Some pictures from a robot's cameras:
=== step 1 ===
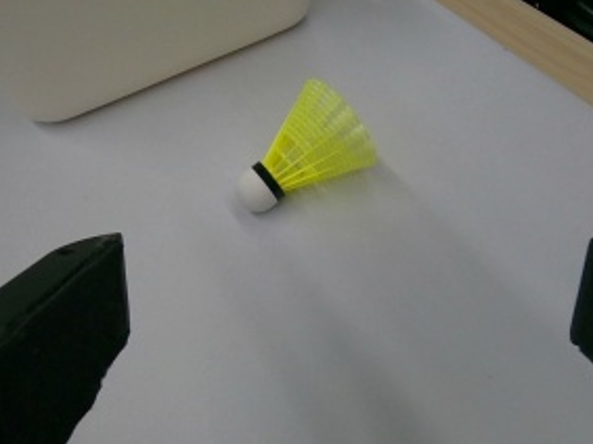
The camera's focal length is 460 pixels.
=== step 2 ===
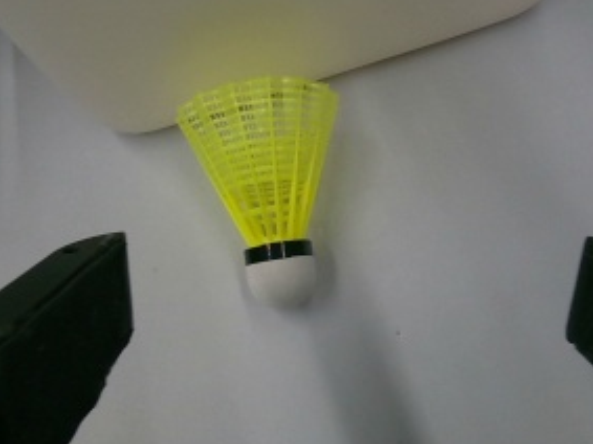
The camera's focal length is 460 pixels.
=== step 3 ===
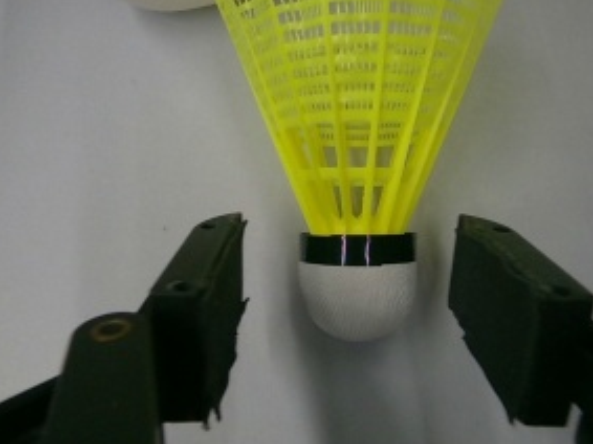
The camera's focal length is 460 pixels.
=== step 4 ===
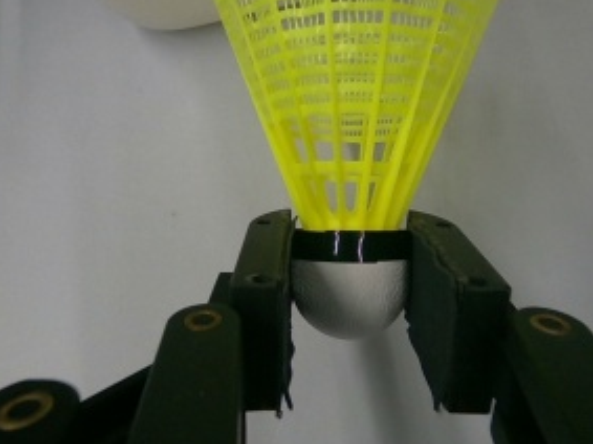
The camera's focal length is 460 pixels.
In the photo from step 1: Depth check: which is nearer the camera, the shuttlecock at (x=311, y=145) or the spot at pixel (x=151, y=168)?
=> the shuttlecock at (x=311, y=145)
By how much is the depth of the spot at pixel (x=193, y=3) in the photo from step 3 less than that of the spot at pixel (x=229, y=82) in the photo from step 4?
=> 2.8cm
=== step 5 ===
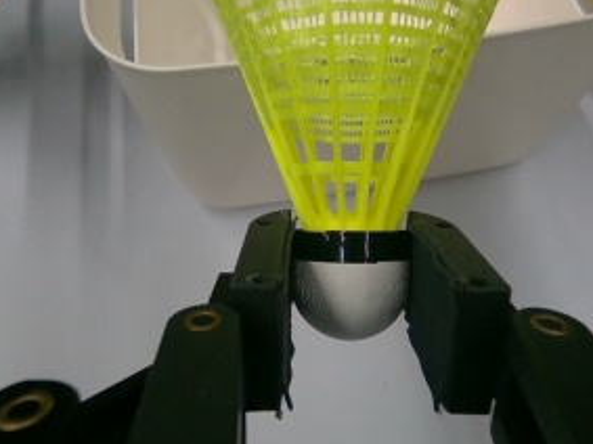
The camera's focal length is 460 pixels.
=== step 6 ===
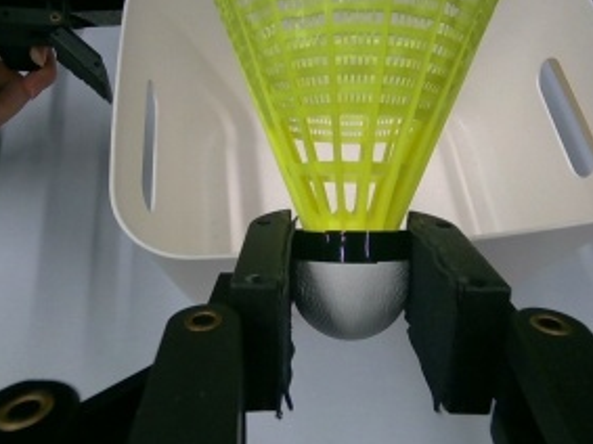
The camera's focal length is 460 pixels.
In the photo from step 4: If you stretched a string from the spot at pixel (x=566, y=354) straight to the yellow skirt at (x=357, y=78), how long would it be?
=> 5.0cm
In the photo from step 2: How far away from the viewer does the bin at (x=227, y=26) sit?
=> 17.0cm
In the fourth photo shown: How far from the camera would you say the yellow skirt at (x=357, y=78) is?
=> 7.1cm
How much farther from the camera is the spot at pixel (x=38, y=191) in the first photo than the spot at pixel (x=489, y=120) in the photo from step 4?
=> 14.6cm
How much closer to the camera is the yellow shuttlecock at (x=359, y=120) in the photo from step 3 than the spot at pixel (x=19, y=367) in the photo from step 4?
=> 6.1cm
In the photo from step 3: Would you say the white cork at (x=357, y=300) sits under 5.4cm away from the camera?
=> no
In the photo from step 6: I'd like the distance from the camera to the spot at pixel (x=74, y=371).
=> 30.1cm
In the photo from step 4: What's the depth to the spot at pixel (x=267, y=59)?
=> 7.4cm
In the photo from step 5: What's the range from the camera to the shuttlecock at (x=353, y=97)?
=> 7.3cm
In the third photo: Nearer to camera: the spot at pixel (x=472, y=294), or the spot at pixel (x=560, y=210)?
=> the spot at pixel (x=472, y=294)
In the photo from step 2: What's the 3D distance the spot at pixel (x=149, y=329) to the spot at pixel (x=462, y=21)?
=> 19.6cm
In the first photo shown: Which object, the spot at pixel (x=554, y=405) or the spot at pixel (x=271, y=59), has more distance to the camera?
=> the spot at pixel (x=271, y=59)
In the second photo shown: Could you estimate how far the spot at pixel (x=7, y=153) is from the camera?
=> 23.1cm
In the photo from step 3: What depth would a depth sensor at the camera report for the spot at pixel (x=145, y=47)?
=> 14.7cm
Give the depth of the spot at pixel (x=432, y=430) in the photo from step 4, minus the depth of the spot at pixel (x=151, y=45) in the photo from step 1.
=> -18.0cm
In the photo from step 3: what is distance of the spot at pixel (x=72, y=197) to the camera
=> 13.9cm
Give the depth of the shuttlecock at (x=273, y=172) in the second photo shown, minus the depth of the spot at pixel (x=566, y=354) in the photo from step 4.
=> 10.7cm
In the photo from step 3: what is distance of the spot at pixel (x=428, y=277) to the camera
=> 11.4cm
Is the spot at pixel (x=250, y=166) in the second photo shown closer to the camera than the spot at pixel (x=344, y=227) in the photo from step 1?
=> yes
